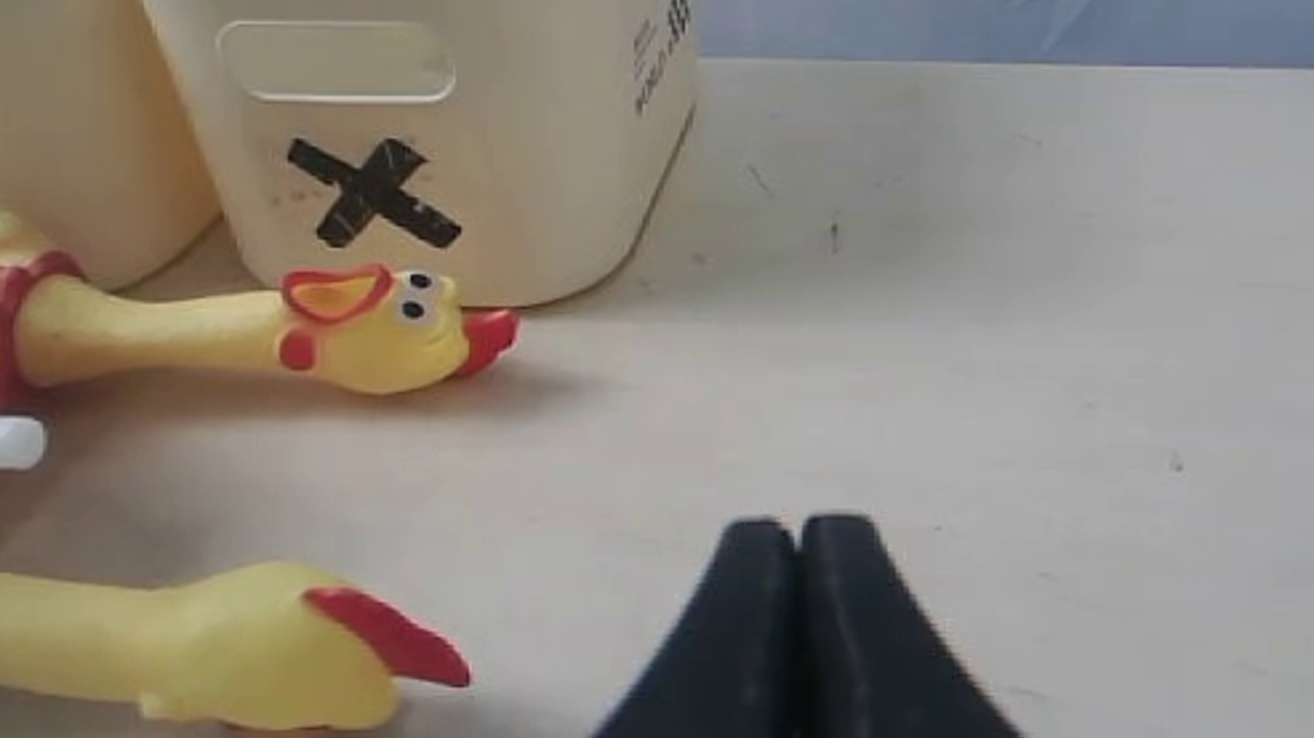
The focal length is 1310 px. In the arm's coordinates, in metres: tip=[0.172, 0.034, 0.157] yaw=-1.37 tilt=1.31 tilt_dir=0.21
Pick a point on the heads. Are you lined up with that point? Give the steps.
Heads: pixel (379, 331)
Where the gripper would land if it went straight down: below the picture
Error right in the picture ~ -0.139 m
Error up in the picture ~ 0.259 m
Picture right, in the arm's axes = (cos(yaw), sin(yaw)) = (cos(-1.37), sin(-1.37)) = (0.199, -0.980)
Picture up, in the arm's axes = (-sin(yaw), cos(yaw)) = (0.980, 0.199)
Move = error right * picture right + error up * picture up = -0.139 * (0.199, -0.980) + 0.259 * (0.980, 0.199) = (0.226, 0.188) m
Goal = tip + move = (0.172, 0.034) + (0.226, 0.188) = (0.398, 0.222) m
Distance to move = sqrt(0.226**2 + 0.188**2) = 0.294 m
Lined up (within 0.02 m)? 0.294 >= 0.02, so no
